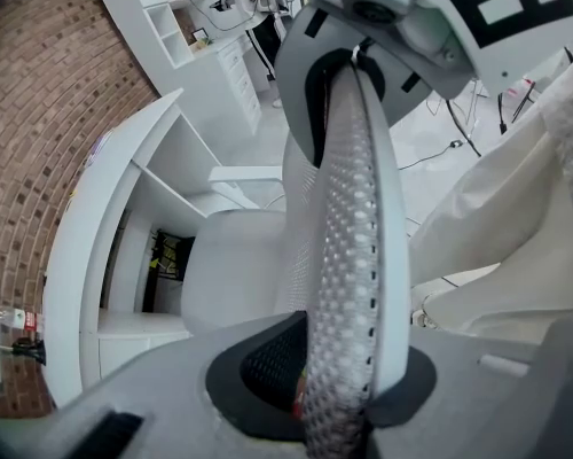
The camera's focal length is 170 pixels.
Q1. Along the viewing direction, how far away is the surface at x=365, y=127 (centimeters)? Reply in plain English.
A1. Maybe 7.8 cm.

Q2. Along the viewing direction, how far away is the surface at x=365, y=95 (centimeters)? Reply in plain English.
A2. Maybe 8.1 cm.

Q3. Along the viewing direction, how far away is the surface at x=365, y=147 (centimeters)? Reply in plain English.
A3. Maybe 7.5 cm.

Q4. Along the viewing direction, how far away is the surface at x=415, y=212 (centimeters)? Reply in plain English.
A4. Maybe 83.1 cm.

